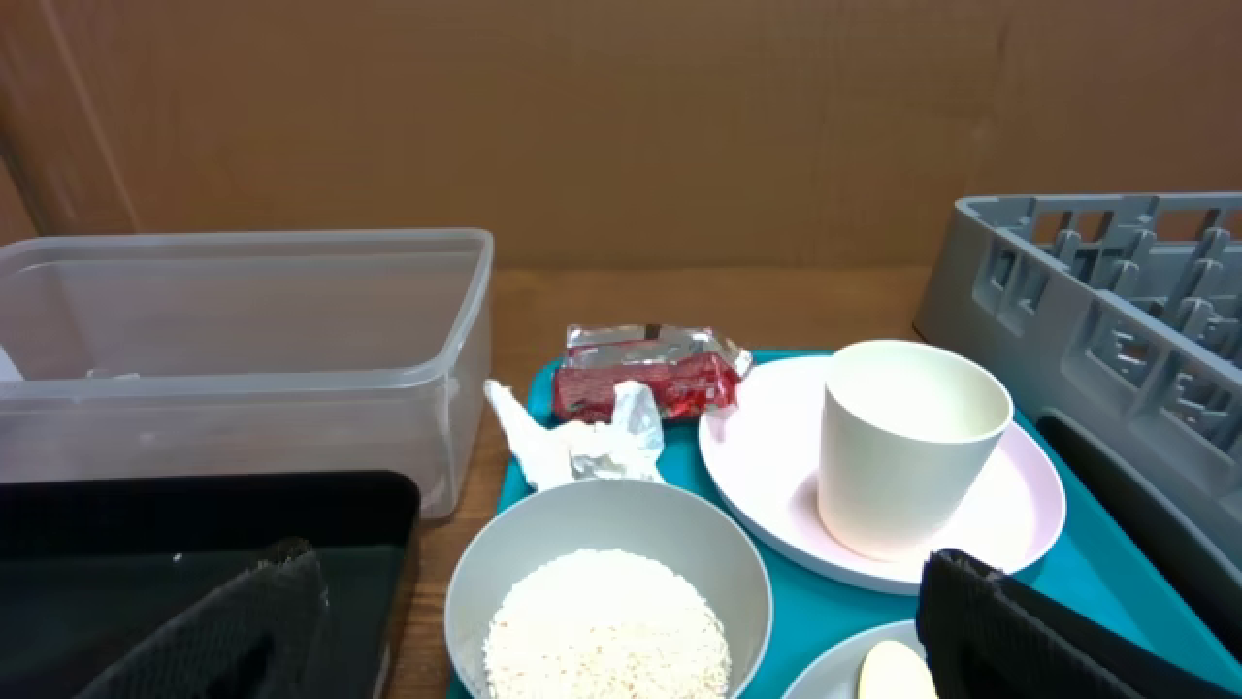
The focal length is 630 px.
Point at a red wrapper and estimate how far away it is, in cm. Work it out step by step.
Location: (684, 360)
Edges: (555, 373), (744, 373)
Apparent size = 744 - 555 = 189 px
Physical size ≈ 11.2 cm
Distance = focal length × physical size / apparent size = 630 × 11.2 / 189 = 37.3 cm
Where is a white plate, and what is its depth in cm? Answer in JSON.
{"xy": [761, 435], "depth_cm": 37.4}
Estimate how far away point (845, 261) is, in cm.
62.7
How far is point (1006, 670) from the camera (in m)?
0.076
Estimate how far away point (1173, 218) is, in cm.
49.1
